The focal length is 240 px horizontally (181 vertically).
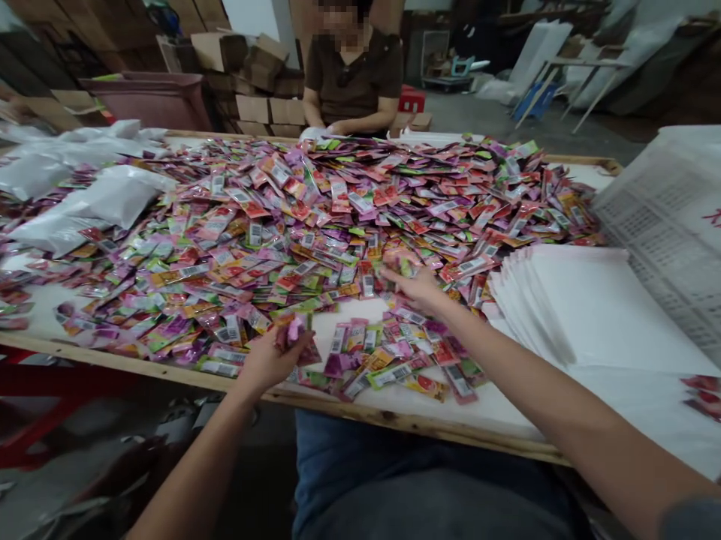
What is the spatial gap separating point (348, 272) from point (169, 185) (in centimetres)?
55.9

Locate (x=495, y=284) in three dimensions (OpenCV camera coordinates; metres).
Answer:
(0.267, 0.039, 0.472)

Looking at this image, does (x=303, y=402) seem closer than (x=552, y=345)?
Yes

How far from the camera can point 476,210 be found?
1.699 feet

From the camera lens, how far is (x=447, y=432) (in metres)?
0.303

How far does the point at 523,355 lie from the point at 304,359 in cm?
27.9

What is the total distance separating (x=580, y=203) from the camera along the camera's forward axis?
547 millimetres

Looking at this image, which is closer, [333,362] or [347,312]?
[333,362]

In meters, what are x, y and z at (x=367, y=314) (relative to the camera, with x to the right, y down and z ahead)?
(0.013, 0.117, 0.465)

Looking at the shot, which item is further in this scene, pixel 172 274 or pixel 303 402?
pixel 172 274

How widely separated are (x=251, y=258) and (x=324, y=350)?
26.7 centimetres

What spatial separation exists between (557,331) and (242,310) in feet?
1.689

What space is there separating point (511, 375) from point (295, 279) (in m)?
0.363

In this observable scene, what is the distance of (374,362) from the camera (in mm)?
385

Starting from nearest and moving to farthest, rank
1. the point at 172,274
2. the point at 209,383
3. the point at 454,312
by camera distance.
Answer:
the point at 454,312, the point at 209,383, the point at 172,274

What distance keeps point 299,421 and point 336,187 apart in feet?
1.925

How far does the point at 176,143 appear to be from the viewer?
106.0 cm

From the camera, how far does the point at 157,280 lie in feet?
1.318

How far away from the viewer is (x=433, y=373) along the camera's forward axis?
1.251 ft

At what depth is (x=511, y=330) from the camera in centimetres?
41.9

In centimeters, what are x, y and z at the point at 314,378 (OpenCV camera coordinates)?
(-7.3, 23.1, 37.6)

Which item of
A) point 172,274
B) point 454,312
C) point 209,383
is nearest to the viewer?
point 454,312

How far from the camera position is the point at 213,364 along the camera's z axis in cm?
38.6
